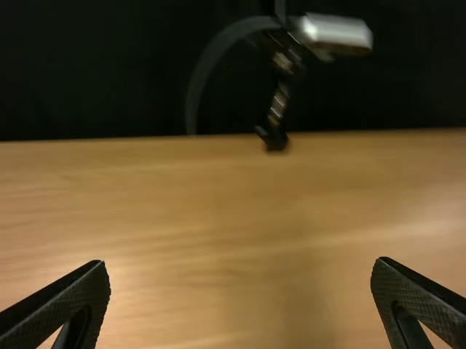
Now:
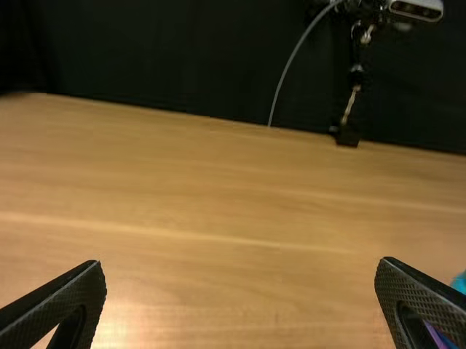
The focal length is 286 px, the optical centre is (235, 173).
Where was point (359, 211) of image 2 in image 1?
[271, 271]
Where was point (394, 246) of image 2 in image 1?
[295, 315]
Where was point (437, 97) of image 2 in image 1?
[383, 67]
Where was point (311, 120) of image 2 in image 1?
[245, 106]
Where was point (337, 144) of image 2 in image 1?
[267, 150]
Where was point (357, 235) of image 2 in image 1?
[263, 308]
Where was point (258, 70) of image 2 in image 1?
[174, 65]
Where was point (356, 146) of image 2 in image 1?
[287, 153]
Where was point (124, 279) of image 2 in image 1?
out of view
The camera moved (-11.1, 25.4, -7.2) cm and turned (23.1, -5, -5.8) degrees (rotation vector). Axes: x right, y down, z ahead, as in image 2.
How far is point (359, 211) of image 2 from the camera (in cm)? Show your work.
Same point in image 1: (271, 271)
Lens distortion: small
With the camera's turn undone = (271, 271) rotated by (-23.1, 5, 5.8) degrees = (291, 440)
Parallax in y = 440 − 211 = 229 px
Pixels from centre = 440 − 173 = 267 px
Depth = (focal length × move down − pixels from centre × move ahead) / parallax = (286 × 25.4 − 267 × (-7.2)) / 229 = (7264.4 − (-1922.4)) / 229 = 9186.8 / 229 = 40.1 cm
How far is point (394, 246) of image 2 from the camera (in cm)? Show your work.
Same point in image 1: (295, 315)
Lens distortion: small
With the camera's turn undone = (295, 315) rotated by (-23.1, 5, 5.8) degrees = (323, 526)
Parallax in y = 526 − 246 = 280 px
Pixels from centre = 526 − 173 = 353 px
Depth = (focal length × move down − pixels from centre × move ahead) / parallax = (286 × 25.4 − 353 × (-7.2)) / 280 = (7264.4 − (-2541.6)) / 280 = 9806 / 280 = 35.0 cm
